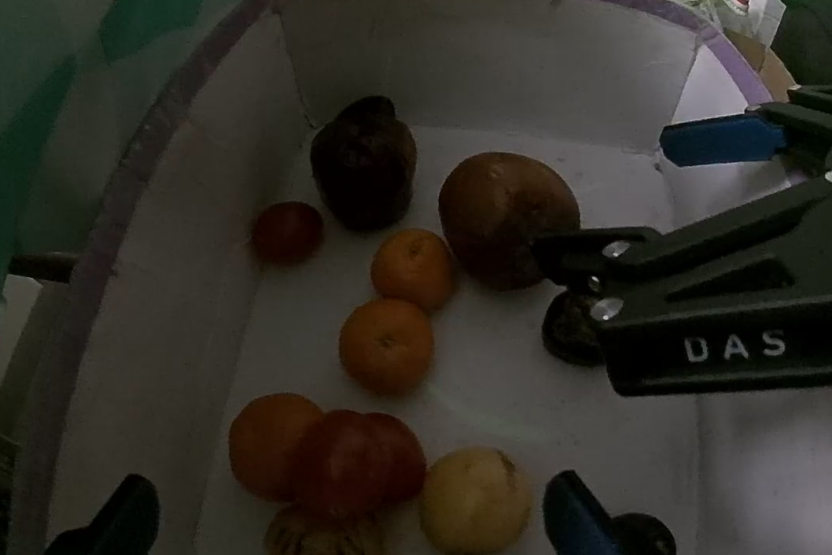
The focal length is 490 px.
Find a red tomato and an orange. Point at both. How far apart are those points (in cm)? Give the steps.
Red tomato: at (339, 458), depth ≈ 16.4 cm
Orange: at (387, 337), depth ≈ 20.6 cm
Gap across the image ≈ 4.7 cm
Depth gap = 20.6 − 16.4 = 4.2 cm
Total distance = √(gap across the image² + depth gap²) = √(4.7² + 4.2²) = 6.3 cm
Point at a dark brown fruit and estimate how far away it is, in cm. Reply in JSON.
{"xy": [365, 153], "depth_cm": 22.3}
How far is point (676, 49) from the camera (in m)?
0.193
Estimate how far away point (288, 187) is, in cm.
28.1
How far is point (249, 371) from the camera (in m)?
0.242
